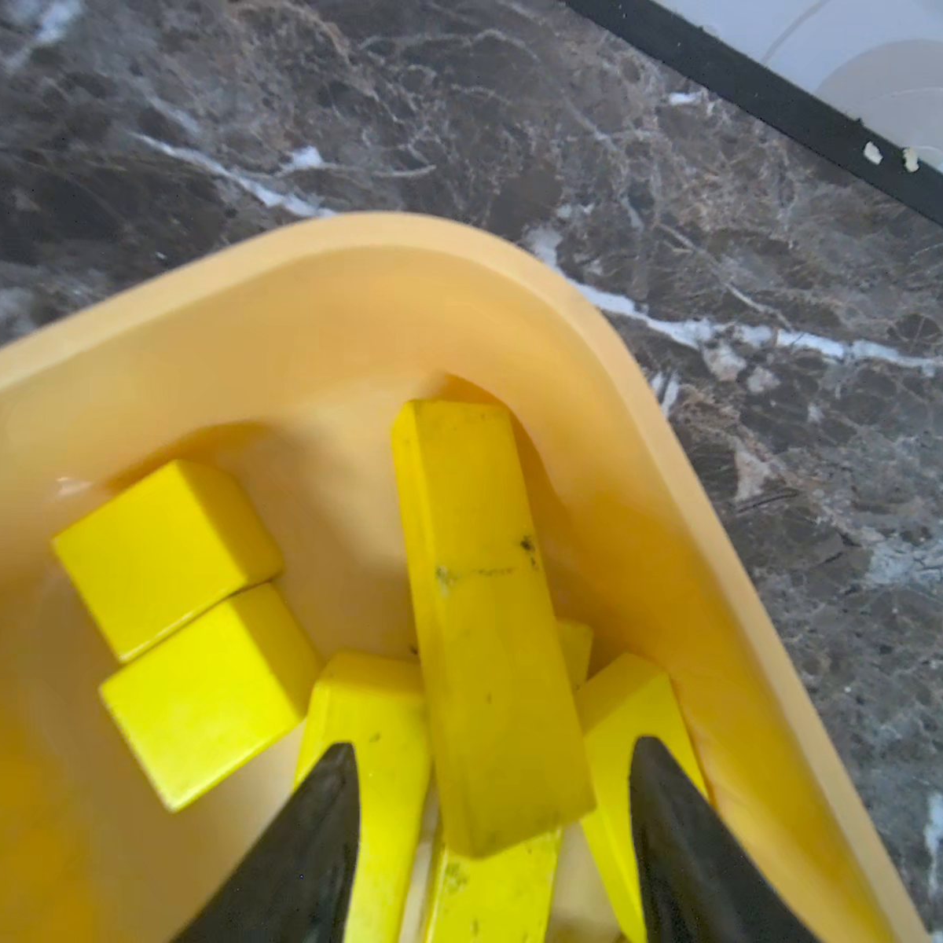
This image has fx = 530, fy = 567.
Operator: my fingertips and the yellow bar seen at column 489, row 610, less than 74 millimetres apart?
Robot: yes
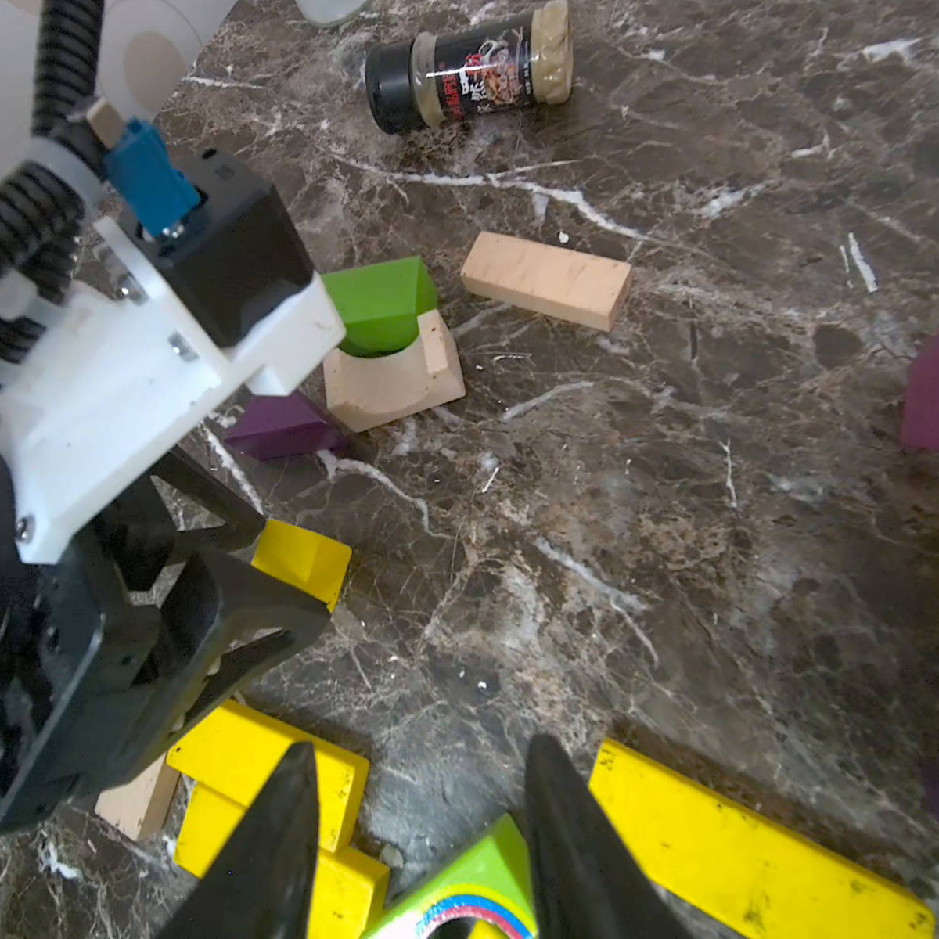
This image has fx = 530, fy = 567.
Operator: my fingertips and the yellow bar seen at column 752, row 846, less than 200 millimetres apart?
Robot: yes
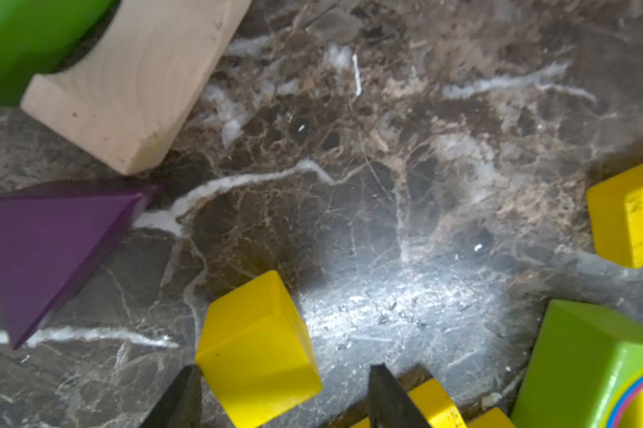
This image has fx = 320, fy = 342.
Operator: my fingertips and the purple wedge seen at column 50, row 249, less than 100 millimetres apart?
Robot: yes
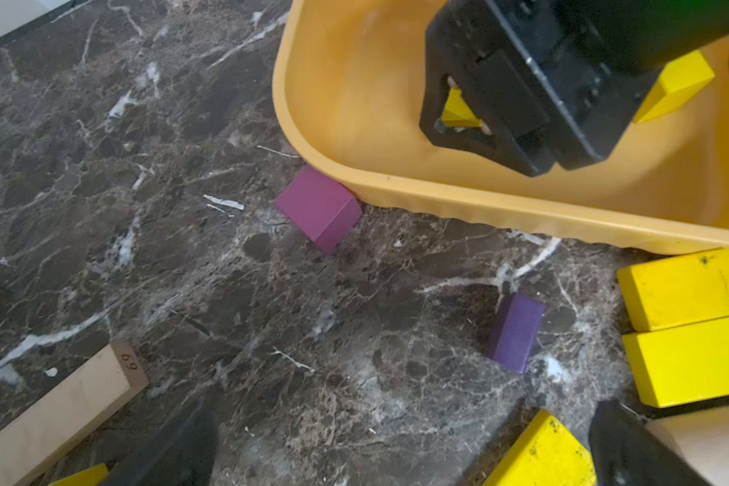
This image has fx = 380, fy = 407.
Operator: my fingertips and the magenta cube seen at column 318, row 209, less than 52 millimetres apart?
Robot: no
